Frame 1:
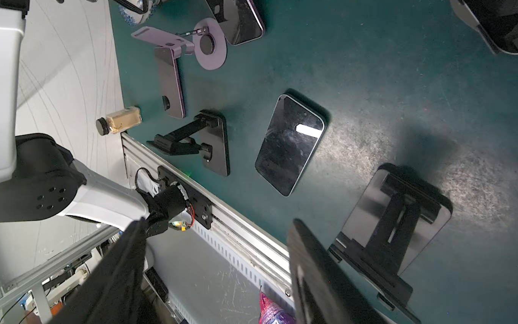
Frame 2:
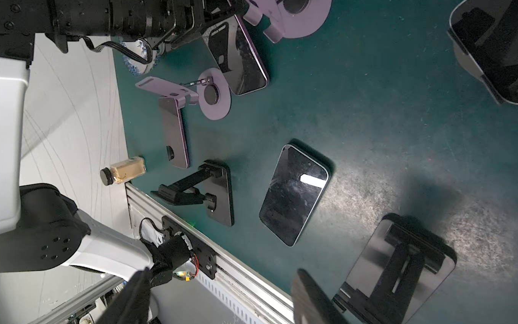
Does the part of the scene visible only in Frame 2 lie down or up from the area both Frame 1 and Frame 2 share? Up.
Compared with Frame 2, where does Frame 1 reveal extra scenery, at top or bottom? Bottom.
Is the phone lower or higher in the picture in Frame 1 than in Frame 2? Higher.
